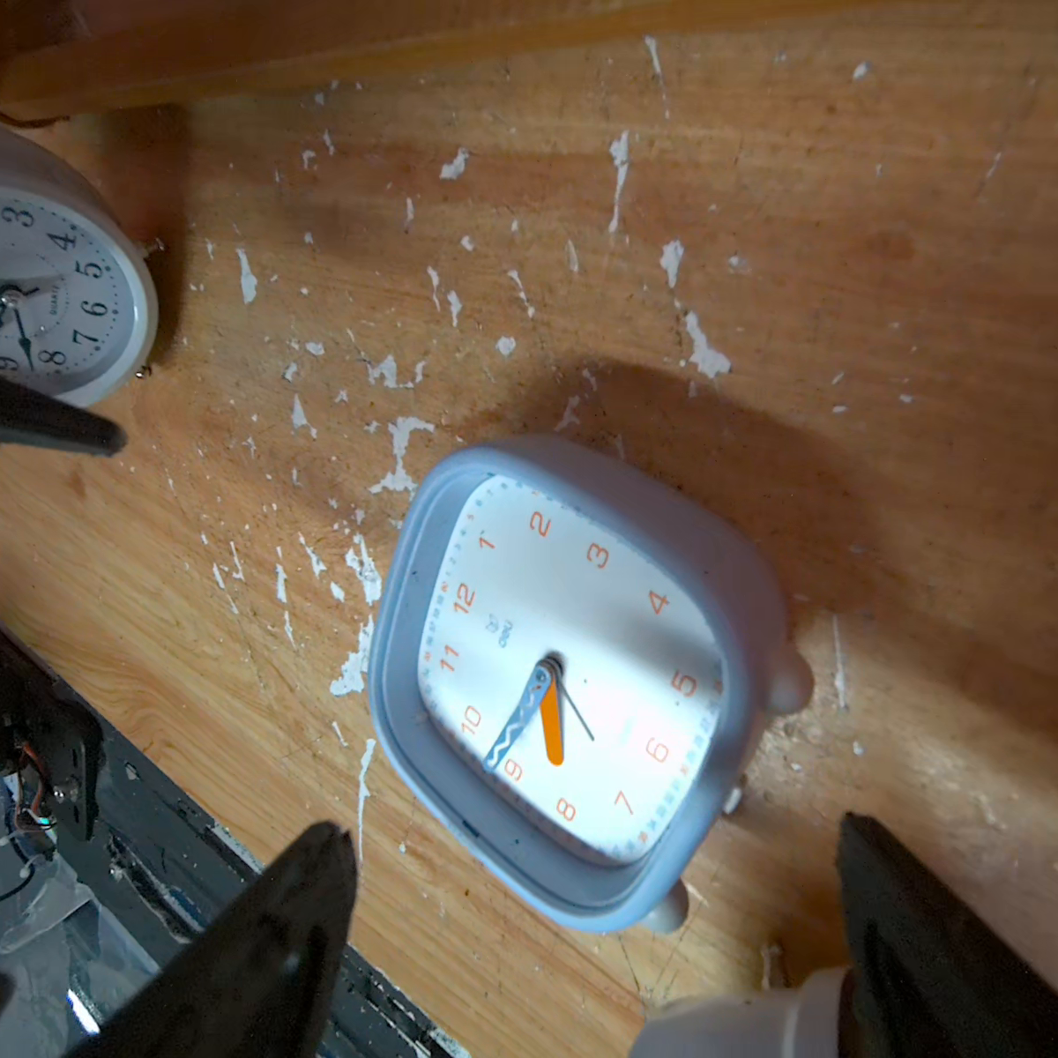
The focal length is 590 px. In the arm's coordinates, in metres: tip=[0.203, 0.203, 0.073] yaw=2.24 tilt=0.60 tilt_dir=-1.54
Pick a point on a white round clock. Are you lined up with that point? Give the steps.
White round clock: pixel (583, 659)
Where the gripper would land if lowered vertically: (674, 754)
Offset right in the image ≈ -0.022 m
Offset up in the image ≈ 0.015 m
Image right, in the arm's axes = (cos(yaw), sin(yaw)) = (cos(2.24), sin(2.24)) = (-0.620, 0.784)
Image up, in the arm's axes = (-sin(yaw), cos(yaw)) = (-0.784, -0.620)
Move = offset right × image right + offset up × image up = -0.022 × (-0.620, 0.784) + 0.015 × (-0.784, -0.620) = (0.002, -0.027) m
New position = tip + move = (0.203, 0.203) + (0.002, -0.027) = (0.205, 0.176) m
Distance to move = √(0.002² + (-0.027)²) = 0.027 m
Lined up (within 0.02 m)? 0.027 ≥ 0.02, so no
